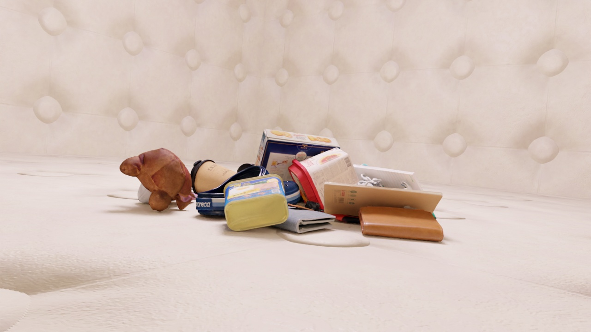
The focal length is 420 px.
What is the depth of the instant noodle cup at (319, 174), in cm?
94.7
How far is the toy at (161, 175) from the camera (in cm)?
84.1
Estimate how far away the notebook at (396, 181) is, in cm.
100.4
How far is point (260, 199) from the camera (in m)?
0.652
